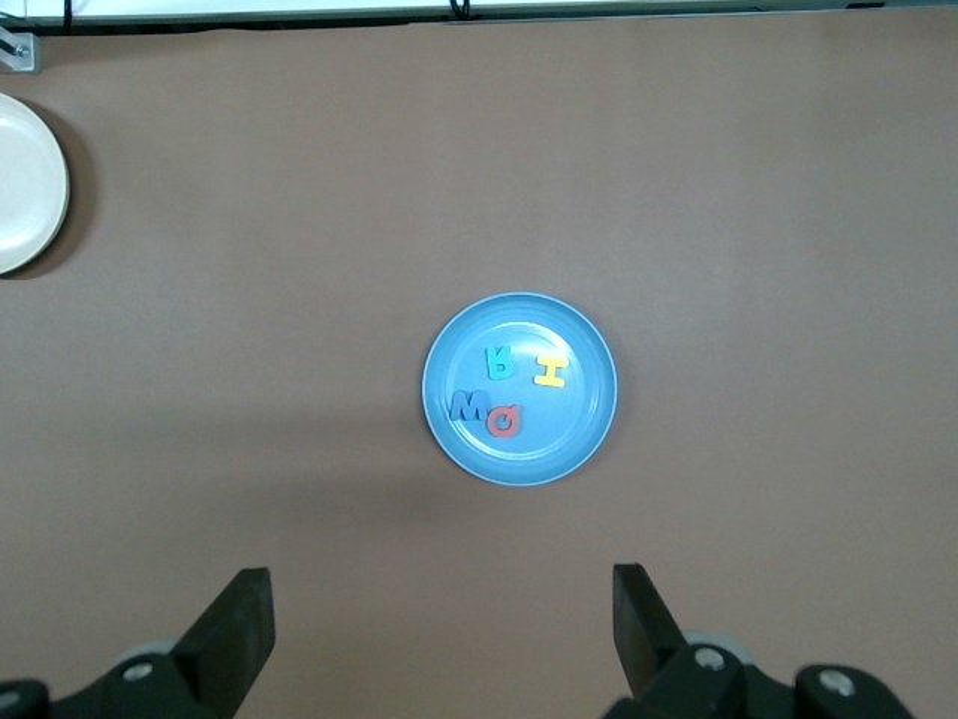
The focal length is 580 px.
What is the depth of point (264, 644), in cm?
14.4
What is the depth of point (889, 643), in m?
0.596
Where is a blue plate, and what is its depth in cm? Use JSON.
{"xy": [577, 435], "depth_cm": 60.0}
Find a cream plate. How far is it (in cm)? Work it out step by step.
Position in the image: (24, 180)
Opposite edges: (35, 113), (35, 258)
Size in pixels = 258 - 113 = 145 px
Actual size: about 15.8 cm
Depth = focal length * actual size / size in pixels = 580 * 15.8 / 145 = 63.2 cm
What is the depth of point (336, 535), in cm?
62.6
